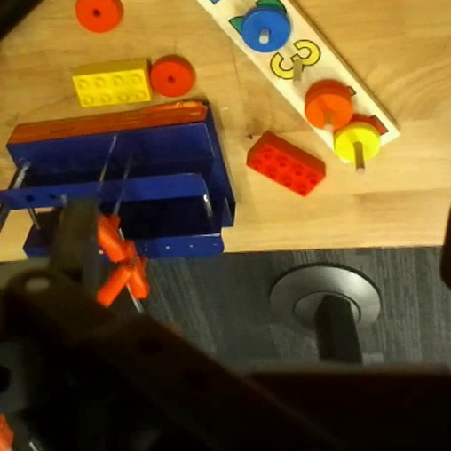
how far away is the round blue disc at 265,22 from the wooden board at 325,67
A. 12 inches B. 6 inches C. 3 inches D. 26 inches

C

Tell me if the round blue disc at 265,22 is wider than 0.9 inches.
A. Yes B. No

A

